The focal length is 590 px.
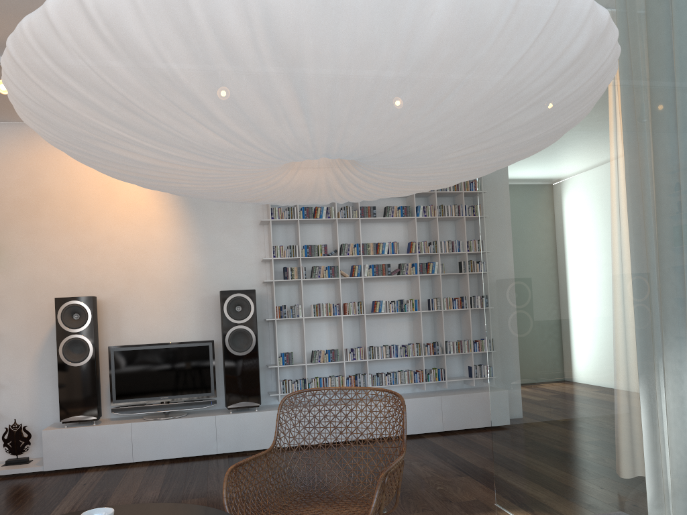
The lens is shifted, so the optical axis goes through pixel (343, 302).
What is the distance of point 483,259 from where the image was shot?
3253 millimetres

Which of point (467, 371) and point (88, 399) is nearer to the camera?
point (88, 399)

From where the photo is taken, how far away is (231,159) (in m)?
1.34

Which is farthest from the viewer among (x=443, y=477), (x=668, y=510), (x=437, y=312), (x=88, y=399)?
(x=437, y=312)

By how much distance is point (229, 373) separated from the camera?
4.82m

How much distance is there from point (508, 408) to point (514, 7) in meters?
2.38

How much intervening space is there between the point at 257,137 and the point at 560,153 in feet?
5.59

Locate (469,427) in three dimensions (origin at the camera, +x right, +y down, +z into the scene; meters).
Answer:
(1.10, 1.10, 5.21)

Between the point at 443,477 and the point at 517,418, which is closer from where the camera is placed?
the point at 517,418

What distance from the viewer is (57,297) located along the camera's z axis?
4.86 m

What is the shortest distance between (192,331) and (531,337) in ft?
10.4

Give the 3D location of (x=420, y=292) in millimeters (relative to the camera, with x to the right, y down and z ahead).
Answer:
(722, -94, 5530)

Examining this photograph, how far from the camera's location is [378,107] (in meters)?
1.12

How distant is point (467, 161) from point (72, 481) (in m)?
3.87

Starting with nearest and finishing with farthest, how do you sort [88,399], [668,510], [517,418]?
[668,510] < [517,418] < [88,399]

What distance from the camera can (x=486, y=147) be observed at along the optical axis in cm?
140

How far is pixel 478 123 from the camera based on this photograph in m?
1.25

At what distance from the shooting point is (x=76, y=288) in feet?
16.1

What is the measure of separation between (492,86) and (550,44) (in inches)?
4.7

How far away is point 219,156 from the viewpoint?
51.9 inches

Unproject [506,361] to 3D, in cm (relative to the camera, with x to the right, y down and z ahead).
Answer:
(84, 31, 305)

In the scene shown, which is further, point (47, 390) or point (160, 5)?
point (47, 390)

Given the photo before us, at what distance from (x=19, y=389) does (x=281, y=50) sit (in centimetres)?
470
